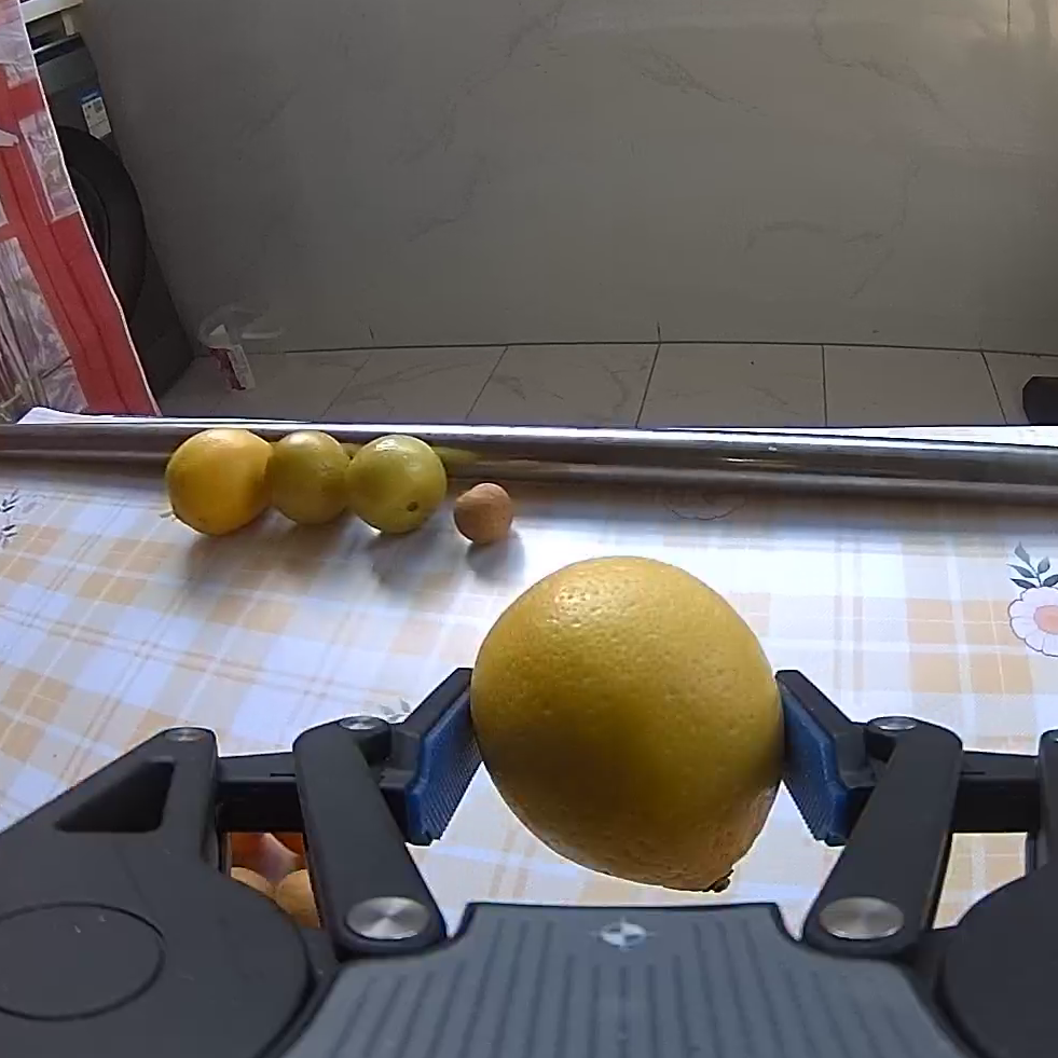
- A gripper starting at the camera moves straight at a fixed speed. Which of the metal pole seen at column 737, row 457 or the large yellow citrus seen at column 630, row 722 takes less time to reach?
- The large yellow citrus
- Would a student be correct in claiming the camera is closer to the large yellow citrus seen at column 630, row 722 than to the metal pole seen at column 737, row 457?
- Yes
- From which side should air be blown at the metal pole seen at column 737, row 457 to move it toward the photo's middle, right or left?
- Right
